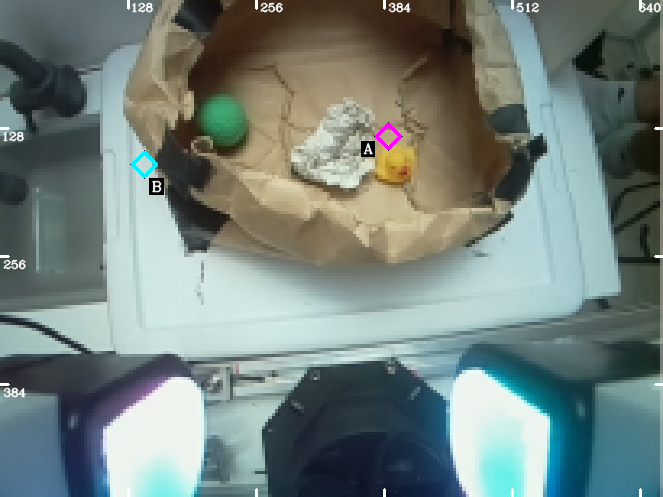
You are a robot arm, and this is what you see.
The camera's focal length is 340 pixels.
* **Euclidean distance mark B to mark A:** 224 millimeters
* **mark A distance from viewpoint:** 295 millimeters
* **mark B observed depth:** 311 millimeters
